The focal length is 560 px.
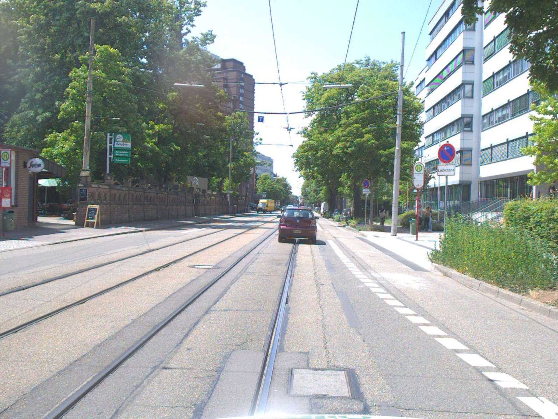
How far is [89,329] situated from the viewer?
22.0 feet

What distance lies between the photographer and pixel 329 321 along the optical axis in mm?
7476

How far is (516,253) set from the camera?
12.0m

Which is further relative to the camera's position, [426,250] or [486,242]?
[426,250]

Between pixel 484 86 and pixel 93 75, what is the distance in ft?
121

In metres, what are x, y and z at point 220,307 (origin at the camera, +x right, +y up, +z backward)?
(-0.86, -1.39, -8.42)

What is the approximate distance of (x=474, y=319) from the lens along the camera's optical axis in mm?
7917

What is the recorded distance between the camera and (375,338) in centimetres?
667

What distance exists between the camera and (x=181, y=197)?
173ft

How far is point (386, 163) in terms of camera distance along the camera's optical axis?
39011mm

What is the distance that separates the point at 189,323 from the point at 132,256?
926 cm

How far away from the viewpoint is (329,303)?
884cm

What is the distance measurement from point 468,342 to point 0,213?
21.8 meters

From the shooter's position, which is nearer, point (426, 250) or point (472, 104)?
point (426, 250)

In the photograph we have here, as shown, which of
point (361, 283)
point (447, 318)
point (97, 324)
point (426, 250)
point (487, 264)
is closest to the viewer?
point (97, 324)

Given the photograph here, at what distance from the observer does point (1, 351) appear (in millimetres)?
5709

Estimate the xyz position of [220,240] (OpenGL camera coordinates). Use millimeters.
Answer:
(-2491, -1265, -24104)

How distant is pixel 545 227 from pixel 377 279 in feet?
34.5

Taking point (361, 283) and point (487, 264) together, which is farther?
point (487, 264)

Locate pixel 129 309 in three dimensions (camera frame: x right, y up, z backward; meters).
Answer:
(-2.14, -1.36, -8.16)

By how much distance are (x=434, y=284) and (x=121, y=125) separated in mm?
27610

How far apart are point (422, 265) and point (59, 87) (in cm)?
3259

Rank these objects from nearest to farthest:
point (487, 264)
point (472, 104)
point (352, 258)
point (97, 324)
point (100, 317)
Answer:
point (97, 324) → point (100, 317) → point (487, 264) → point (352, 258) → point (472, 104)
